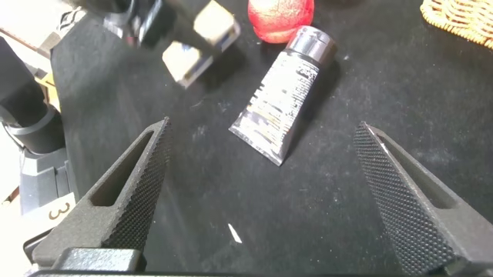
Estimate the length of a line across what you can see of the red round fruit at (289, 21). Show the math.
Physical span ~ 6.5 cm
Edge pixels: (251, 21), (311, 21)
Span in pixels = 311 - 251 = 60 px
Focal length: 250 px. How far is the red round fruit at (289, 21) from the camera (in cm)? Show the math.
Distance = focal length * physical span / span in pixels = 250 * 6.5 / 60 = 27.1 cm
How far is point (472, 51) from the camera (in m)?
0.21
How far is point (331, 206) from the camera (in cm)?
21.2
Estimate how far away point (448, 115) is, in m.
0.20
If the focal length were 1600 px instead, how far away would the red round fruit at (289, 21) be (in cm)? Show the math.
Distance = focal length * physical span / span in pixels = 1600 * 6.5 / 60 = 173.3 cm
